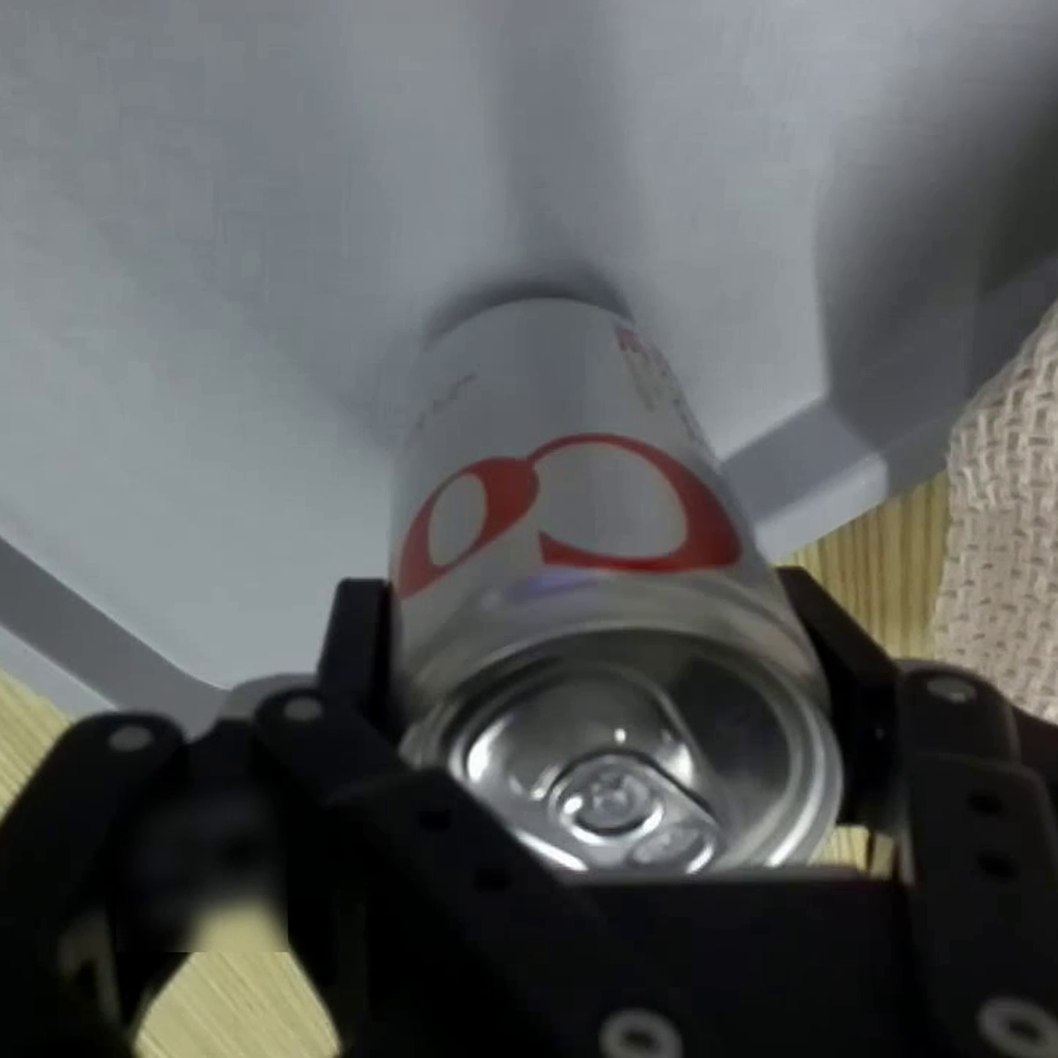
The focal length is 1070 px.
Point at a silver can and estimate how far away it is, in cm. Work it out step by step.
Pixel: (614, 688)
Opposite edges: (399, 600), (774, 574)
Apparent size = sqrt((774 - 399)^2 + (600 - 574)^2) = 376 px
Real size ≈ 5.0 cm
Distance from the camera = focal length * real size / apparent size = 1070 * 5.0 / 376 = 14.2 cm
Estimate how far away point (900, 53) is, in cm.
18.4
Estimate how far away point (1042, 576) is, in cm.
18.4
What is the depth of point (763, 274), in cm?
20.8
